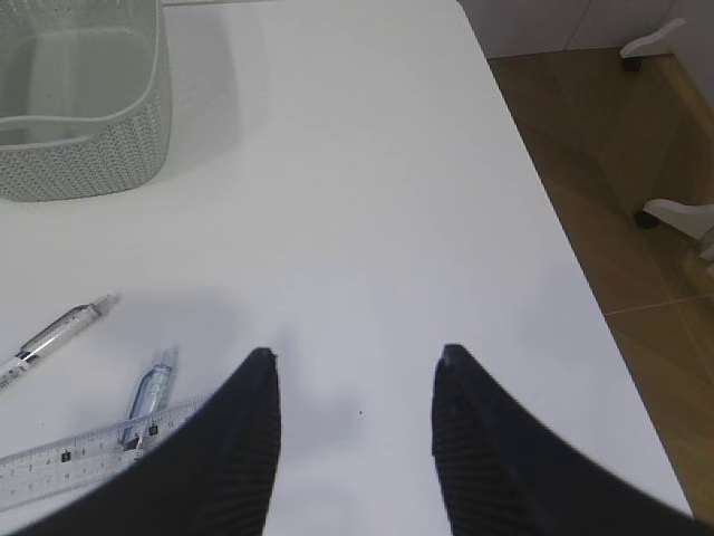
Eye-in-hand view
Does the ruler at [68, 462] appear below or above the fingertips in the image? Below.
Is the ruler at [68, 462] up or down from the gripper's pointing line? Down.
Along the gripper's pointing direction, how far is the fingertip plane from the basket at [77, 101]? 360 millimetres.
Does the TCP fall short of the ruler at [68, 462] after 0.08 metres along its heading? Yes.
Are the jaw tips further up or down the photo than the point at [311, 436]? Up.
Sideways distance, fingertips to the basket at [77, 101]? Left: 216 millimetres.
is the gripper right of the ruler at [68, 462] Yes.
